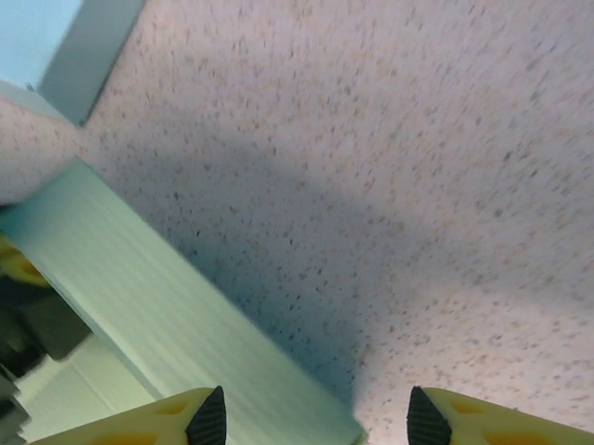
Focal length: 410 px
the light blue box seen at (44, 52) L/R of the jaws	left
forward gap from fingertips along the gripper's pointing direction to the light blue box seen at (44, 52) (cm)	20.2
